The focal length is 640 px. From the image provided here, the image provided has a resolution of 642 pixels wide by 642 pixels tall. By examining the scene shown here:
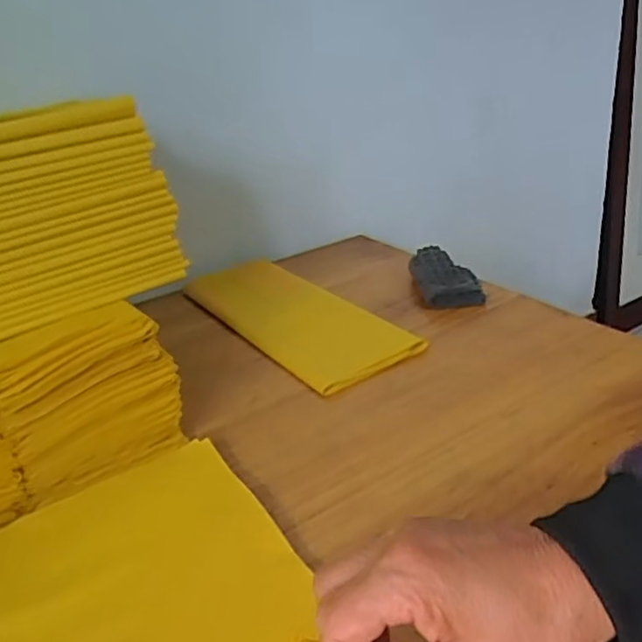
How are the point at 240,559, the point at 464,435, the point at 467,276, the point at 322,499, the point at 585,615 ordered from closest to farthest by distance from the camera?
the point at 585,615 → the point at 240,559 → the point at 322,499 → the point at 464,435 → the point at 467,276

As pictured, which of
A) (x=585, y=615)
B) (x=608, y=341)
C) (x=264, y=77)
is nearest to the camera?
(x=585, y=615)

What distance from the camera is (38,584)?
1.248 feet

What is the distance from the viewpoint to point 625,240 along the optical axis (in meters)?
1.449

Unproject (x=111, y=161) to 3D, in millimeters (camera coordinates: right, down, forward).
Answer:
(-155, -118, 473)

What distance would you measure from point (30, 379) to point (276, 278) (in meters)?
0.379

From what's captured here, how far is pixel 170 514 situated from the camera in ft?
1.394

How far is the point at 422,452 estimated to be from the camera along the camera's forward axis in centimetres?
47.6

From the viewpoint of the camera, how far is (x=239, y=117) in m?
0.893

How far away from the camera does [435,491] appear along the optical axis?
1.450 ft

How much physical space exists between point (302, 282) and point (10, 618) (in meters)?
0.481

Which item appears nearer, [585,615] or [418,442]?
[585,615]

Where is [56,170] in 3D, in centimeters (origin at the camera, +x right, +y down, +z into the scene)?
(-18.8, -10.7, 45.6)

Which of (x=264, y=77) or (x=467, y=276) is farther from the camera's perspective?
(x=264, y=77)

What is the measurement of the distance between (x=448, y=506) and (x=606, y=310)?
1.199m

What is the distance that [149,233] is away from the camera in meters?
0.495

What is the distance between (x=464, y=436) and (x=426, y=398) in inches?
2.16

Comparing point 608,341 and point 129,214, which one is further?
point 608,341

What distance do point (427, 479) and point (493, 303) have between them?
11.41 inches

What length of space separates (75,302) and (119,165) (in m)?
0.107

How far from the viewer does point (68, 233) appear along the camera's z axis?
1.539 ft

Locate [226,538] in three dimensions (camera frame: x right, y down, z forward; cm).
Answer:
(-6.0, 13.8, 40.5)

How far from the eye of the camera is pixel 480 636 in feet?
0.785
